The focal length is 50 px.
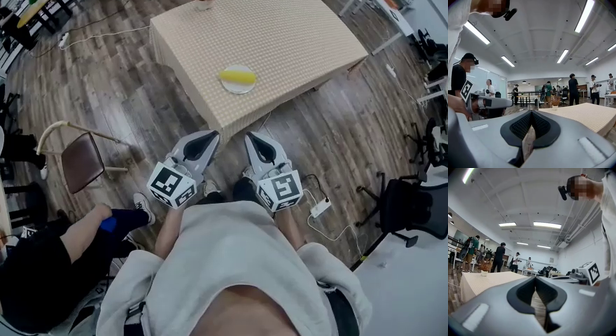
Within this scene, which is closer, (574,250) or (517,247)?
(574,250)

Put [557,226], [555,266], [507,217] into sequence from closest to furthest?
1. [557,226]
2. [507,217]
3. [555,266]

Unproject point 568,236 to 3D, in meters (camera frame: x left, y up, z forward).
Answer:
(-2.146, 0.921, 2.429)

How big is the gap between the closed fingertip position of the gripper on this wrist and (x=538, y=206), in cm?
284.1

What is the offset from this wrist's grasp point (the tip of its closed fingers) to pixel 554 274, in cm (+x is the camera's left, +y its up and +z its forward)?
(-150.1, -147.9, 294.8)

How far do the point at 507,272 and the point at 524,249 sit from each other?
457.7cm

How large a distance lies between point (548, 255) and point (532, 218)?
159.08 inches

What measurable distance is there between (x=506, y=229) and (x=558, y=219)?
157.40 inches

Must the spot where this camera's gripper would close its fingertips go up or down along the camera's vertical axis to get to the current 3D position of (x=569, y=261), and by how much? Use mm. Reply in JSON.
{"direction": "down", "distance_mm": 563}

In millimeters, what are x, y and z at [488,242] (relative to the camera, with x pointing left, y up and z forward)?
(6085, 1237, 5570)

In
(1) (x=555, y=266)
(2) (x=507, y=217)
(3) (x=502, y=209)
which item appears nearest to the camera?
(3) (x=502, y=209)

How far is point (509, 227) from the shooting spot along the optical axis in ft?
12.114

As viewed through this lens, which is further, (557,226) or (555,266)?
(555,266)

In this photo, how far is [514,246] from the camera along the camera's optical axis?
591.8 cm

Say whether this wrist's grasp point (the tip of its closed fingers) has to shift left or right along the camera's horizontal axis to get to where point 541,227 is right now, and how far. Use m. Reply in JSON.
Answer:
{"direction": "right", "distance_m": 0.583}

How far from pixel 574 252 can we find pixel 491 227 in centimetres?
598.8

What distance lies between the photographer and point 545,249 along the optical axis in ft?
18.110

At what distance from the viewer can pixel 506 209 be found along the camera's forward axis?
86.50 inches

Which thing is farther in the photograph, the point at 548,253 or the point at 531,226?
the point at 548,253

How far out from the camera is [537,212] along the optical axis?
2208mm

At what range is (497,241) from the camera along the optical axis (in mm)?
3845

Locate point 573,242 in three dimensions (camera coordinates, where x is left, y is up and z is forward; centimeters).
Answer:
(-272.7, 60.0, 267.3)

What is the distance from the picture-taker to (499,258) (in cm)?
207.3

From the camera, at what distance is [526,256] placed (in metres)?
5.524

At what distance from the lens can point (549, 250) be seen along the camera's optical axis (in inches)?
214.92

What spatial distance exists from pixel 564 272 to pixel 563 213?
12.191ft

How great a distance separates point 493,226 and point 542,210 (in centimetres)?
370.3
